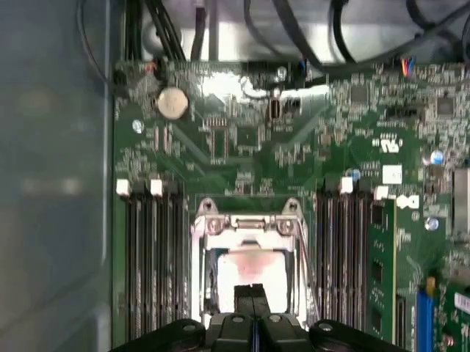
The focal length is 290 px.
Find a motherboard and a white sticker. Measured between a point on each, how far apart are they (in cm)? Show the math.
Motherboard: at (322, 193), depth ≈ 18.6 cm
White sticker: at (392, 176), depth ≈ 19.2 cm
Offset in the image plane ≈ 5.0 cm
Depth offset = 19.2 - 18.6 = 0.6 cm
Straight-line distance = sqrt(offset in the image plane^2 + depth offset^2) = sqrt(5.0^2 + 0.6^2) = 5.0 cm
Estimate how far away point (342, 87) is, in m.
0.193
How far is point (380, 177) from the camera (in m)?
0.192
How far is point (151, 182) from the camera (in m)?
0.174
